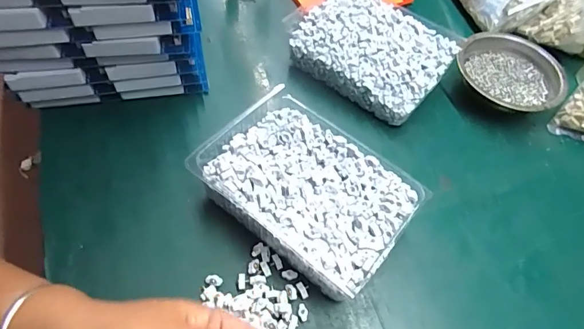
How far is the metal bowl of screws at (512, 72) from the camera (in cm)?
51.1
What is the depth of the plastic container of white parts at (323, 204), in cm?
38.2
